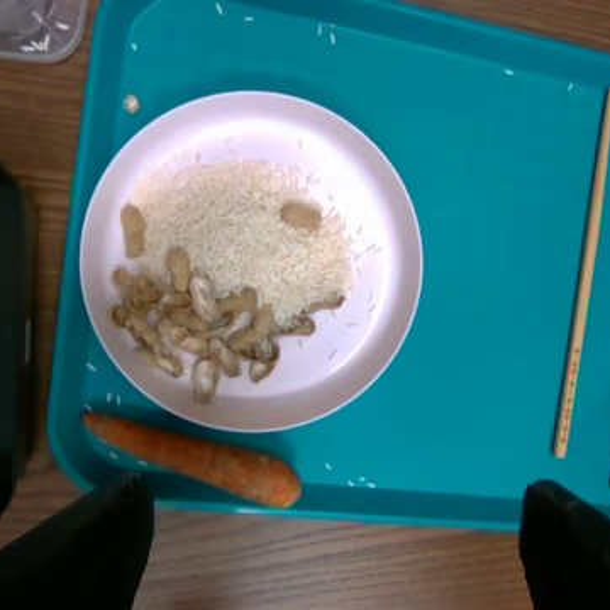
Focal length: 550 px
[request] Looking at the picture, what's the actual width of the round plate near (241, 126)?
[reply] 18.7 centimetres.
